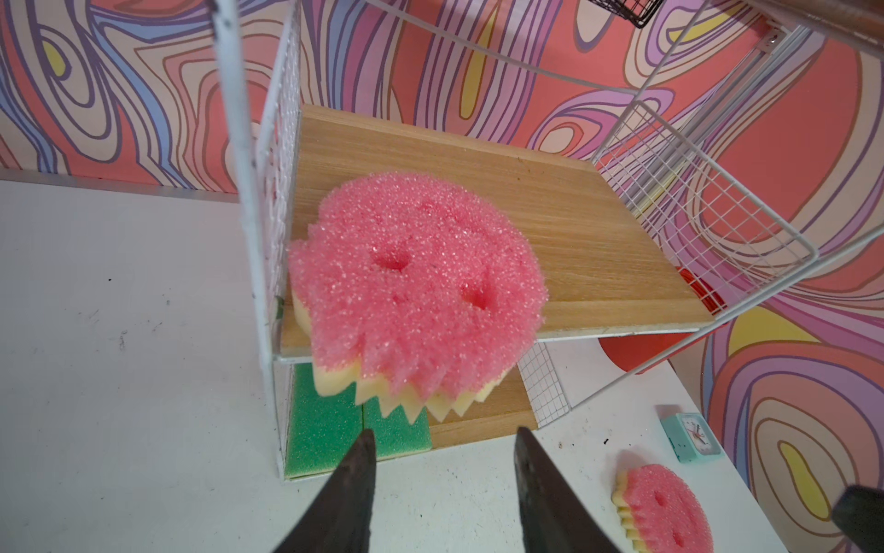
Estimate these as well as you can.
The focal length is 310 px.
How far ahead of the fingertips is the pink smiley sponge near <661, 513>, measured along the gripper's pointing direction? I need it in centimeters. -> 13.6 centimeters along the approach axis.
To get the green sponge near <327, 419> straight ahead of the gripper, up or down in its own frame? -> Move down.
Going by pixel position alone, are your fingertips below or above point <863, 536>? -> In the 2D image, the fingertips are above point <863, 536>.
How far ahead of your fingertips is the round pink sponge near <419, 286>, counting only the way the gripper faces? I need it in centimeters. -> Something like 3.7 centimeters.
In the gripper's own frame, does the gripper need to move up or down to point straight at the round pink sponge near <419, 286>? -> Go up.
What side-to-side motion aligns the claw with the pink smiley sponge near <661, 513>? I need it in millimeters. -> Best guess: 250 millimeters right.
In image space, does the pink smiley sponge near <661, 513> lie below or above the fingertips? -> In the camera image, the pink smiley sponge near <661, 513> is below the fingertips.
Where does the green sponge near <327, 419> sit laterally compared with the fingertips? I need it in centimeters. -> Looks like 11.5 centimeters left.
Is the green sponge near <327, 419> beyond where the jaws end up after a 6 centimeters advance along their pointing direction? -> Yes.
